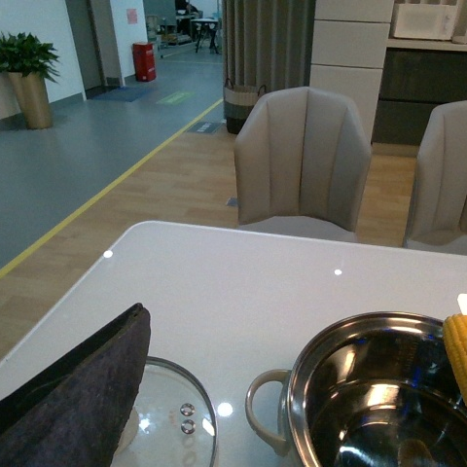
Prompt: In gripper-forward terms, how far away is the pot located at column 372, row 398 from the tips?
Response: 0.197 m

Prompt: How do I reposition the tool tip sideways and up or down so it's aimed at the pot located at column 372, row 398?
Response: 0.098 m to the right / 0.287 m down

